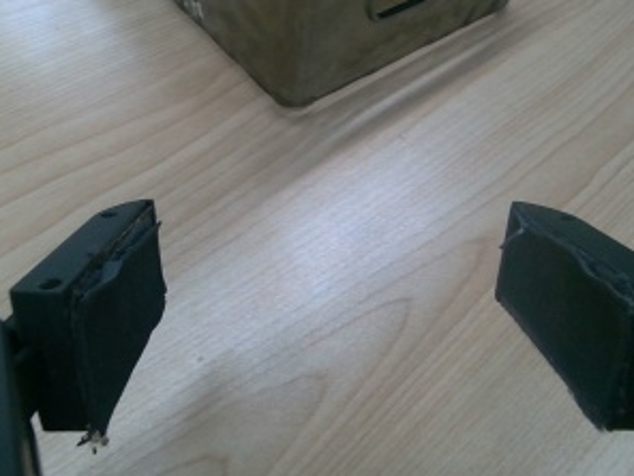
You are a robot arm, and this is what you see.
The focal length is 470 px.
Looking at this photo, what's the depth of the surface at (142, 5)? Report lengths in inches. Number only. 8.7
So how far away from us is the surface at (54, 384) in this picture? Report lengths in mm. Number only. 72
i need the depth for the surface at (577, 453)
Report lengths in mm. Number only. 139
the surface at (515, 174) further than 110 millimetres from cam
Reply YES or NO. YES
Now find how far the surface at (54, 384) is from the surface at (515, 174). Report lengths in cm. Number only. 17.6
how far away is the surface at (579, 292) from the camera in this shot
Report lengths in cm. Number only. 8.2
